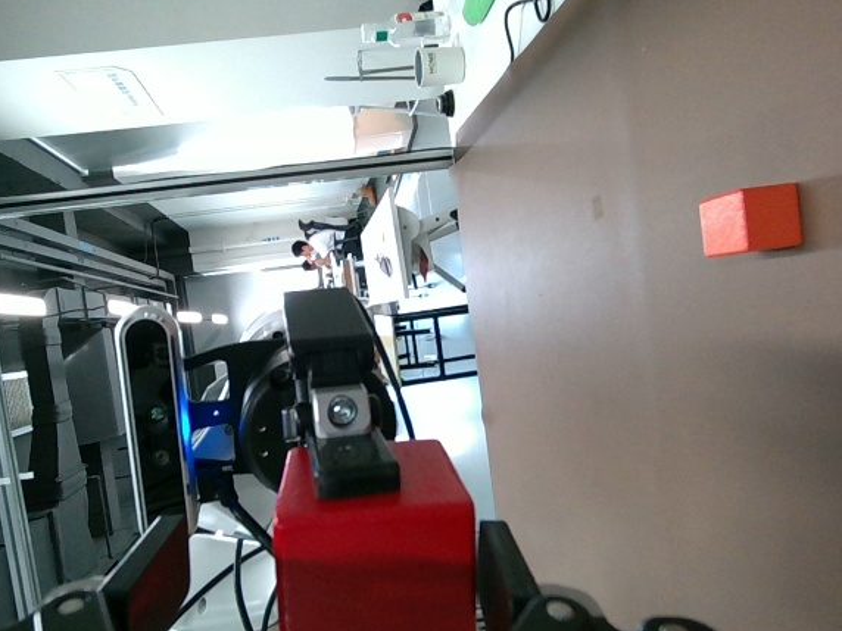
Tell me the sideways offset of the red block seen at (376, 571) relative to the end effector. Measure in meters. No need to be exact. right: 0.01
